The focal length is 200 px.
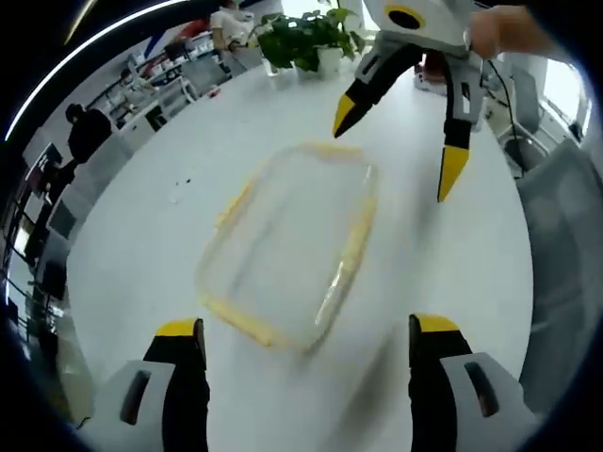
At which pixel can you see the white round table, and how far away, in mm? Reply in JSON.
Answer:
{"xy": [142, 245], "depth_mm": 259}

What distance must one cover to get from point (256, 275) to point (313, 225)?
84 millimetres

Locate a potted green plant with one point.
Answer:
(306, 39)

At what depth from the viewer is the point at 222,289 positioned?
19.9 cm

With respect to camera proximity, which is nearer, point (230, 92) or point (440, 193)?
point (440, 193)

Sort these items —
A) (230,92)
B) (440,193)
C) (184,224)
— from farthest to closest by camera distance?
(230,92) > (184,224) > (440,193)

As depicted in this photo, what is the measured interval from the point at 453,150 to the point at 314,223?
0.164 m

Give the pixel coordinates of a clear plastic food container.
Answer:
[287, 245]

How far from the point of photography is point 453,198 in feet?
0.705

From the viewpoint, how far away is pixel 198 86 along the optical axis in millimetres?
1431

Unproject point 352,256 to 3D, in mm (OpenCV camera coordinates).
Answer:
(47, 31, 199)

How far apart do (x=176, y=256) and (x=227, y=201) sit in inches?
4.32

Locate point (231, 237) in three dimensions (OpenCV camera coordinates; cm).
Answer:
(-9.3, 1.4, 23.6)

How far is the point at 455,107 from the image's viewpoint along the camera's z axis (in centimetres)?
10.0

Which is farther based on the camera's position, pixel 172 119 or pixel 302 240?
pixel 172 119

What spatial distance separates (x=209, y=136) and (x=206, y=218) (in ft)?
0.929

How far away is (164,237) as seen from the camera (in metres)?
0.258

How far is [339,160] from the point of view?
28.2 centimetres

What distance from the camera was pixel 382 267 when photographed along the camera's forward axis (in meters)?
0.187

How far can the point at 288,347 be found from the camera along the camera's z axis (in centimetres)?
15.8
